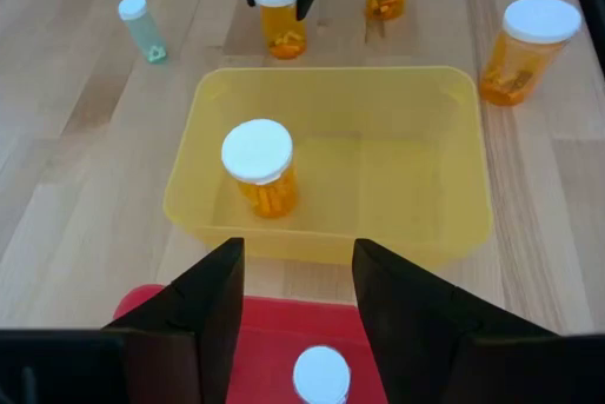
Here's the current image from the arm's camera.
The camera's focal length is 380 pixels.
<question>I need to point straight at the red bin located at (272, 326). How much left/right, how much up/down in centimetres? Answer in a sentence.</question>
<answer>Move 0.5 centimetres to the left and 10.7 centimetres down to align with the red bin located at (272, 326).</answer>
<question>Compute the distance along the gripper's forward axis from the finger tips to the red bin located at (272, 326). I need it in centimetres. Tell me briefly.</question>
<answer>Approximately 10.5 centimetres.</answer>
